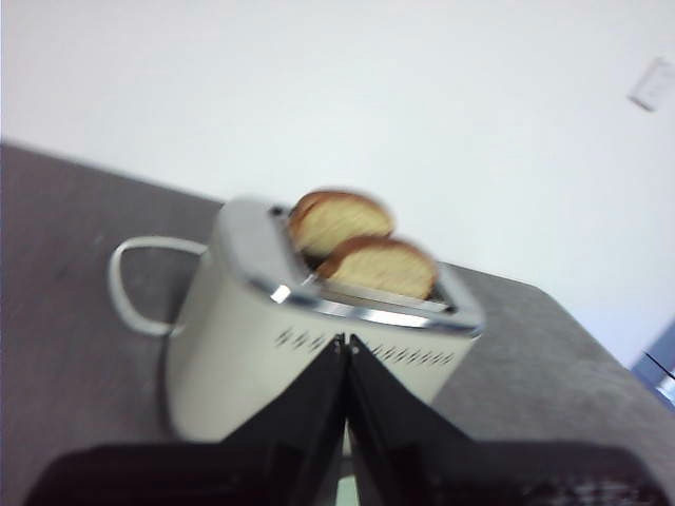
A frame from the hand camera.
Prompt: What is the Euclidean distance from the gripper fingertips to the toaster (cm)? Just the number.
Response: 21.8

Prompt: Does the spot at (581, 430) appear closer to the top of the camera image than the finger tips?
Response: no

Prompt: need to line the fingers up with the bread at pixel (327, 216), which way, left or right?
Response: left

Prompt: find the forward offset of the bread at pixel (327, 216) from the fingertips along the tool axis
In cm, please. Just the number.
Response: 30.0

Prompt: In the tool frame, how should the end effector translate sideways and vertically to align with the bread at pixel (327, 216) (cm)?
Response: 1.6 left, 4.8 down

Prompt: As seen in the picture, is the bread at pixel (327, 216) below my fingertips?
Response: no

